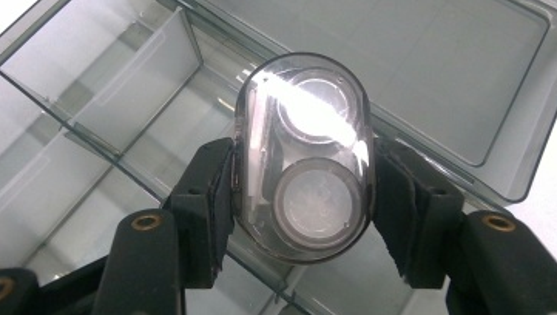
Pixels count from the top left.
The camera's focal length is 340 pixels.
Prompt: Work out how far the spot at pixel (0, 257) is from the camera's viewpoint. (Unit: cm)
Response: roughly 12.6 cm

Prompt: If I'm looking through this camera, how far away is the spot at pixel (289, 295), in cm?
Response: roughly 14.0 cm

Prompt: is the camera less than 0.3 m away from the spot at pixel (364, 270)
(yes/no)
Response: yes

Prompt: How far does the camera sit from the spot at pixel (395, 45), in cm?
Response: roughly 17.3 cm

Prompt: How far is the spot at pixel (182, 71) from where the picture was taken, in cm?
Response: roughly 15.9 cm

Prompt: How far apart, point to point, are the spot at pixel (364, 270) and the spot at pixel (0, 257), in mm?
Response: roughly 145 mm

